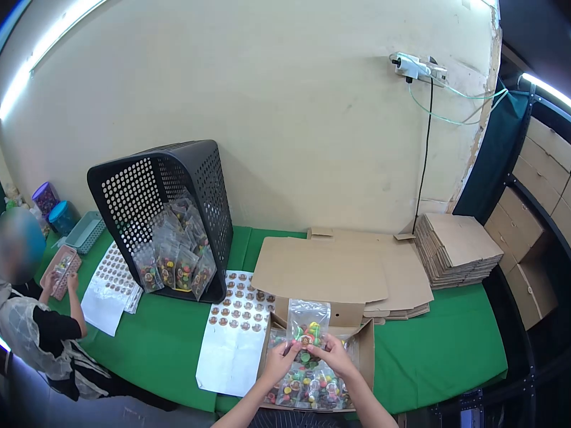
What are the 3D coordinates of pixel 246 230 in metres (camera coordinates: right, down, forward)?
(-0.183, 0.078, 1.027)

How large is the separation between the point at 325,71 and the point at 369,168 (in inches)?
15.67

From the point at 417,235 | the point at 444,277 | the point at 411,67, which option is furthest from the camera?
the point at 417,235

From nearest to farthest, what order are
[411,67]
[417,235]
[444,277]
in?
[411,67], [444,277], [417,235]

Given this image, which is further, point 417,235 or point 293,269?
point 417,235

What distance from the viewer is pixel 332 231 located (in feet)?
3.239

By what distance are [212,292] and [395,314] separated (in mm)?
674

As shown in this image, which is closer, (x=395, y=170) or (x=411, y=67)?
(x=411, y=67)

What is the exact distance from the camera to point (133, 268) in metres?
0.712

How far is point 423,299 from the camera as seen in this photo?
65.9cm

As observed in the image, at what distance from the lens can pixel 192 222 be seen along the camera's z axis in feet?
2.852

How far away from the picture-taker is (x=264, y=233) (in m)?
1.057

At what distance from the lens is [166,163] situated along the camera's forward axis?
32.61 inches

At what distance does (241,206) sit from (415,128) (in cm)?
80.3

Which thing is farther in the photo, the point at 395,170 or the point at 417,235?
the point at 417,235

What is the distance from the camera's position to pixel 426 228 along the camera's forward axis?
2.813 ft

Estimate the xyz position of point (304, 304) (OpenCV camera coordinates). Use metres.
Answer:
(0.043, 0.207, 0.470)

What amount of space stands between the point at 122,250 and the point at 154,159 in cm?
40.6

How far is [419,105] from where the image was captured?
1.847 ft

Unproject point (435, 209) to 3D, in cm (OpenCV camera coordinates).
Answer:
(72.2, -2.4, 87.8)

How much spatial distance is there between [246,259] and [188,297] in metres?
0.290

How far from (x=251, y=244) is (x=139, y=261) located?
1.661 ft

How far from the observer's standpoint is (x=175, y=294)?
743 mm
